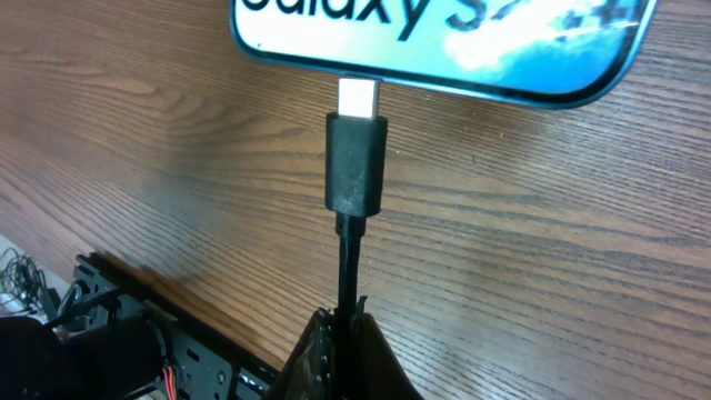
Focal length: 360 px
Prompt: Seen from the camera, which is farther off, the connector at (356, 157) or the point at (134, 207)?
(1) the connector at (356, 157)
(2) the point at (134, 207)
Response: (2)

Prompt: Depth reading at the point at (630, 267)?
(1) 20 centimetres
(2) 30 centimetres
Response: (1)

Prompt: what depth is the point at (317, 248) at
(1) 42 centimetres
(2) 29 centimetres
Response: (2)

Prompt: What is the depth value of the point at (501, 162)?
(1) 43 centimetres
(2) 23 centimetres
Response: (2)

